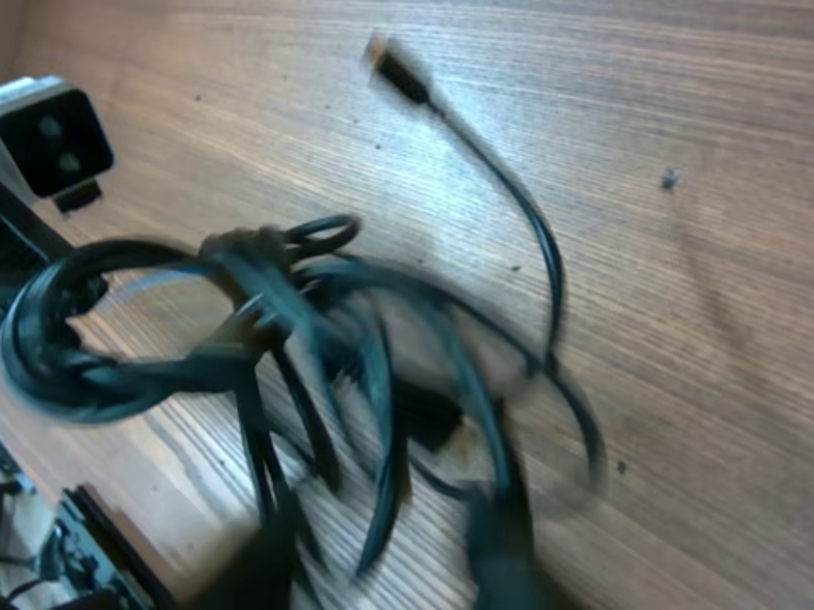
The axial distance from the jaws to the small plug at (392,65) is 32.4 centimetres.
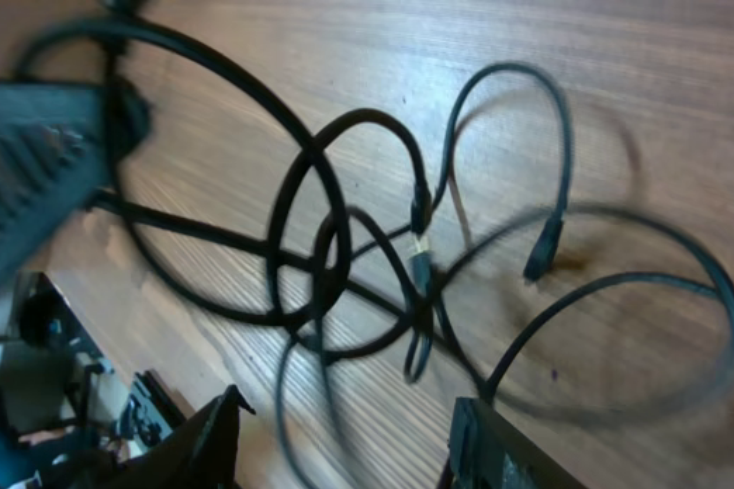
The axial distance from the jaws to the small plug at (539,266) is 19.5 centimetres.
